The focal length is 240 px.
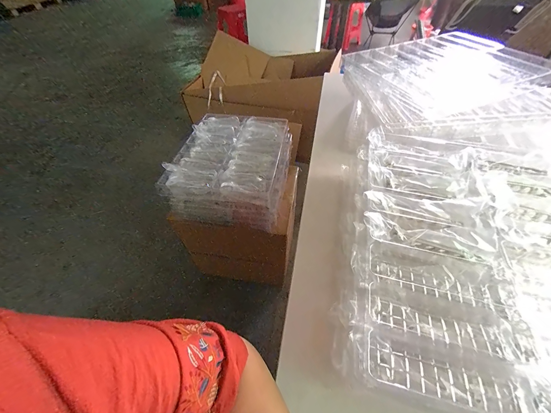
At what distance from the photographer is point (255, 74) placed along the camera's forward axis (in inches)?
65.95

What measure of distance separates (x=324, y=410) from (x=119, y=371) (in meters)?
0.258

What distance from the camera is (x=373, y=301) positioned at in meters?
0.290

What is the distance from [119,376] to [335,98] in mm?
849

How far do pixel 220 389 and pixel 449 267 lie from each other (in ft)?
1.071

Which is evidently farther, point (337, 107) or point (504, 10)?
point (504, 10)

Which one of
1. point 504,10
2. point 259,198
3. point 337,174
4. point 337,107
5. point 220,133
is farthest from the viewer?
point 504,10

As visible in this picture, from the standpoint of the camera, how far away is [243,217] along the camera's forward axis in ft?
2.414

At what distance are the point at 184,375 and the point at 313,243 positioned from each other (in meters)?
0.302

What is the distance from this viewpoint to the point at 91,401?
0.155 m

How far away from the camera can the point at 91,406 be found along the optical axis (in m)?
0.155

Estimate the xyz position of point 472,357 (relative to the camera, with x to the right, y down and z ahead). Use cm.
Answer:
(21.1, 16.1, 25.3)

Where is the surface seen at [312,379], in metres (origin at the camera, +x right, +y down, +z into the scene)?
(0.051, 0.236, 0.322)

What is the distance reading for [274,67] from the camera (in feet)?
5.227

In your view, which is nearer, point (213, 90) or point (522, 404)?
point (522, 404)

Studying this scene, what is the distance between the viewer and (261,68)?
5.384 ft

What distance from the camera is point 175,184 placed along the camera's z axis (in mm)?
686

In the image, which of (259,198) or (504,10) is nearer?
(259,198)

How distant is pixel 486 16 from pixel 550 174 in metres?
1.699

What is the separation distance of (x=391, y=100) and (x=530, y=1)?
5.120ft

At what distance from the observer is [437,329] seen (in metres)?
0.269

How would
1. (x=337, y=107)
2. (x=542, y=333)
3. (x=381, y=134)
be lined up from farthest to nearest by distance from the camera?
(x=337, y=107), (x=381, y=134), (x=542, y=333)

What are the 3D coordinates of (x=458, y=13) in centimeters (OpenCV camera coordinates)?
(118.2, -124.9, 151.4)
